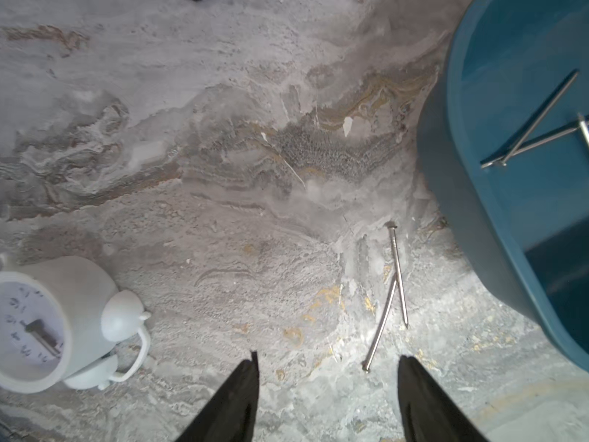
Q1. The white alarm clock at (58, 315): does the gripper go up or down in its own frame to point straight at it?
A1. Down

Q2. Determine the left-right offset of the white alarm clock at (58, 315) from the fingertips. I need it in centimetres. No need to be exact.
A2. Left: 20 centimetres

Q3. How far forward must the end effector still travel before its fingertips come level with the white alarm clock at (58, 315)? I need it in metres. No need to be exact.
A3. 0.07 metres

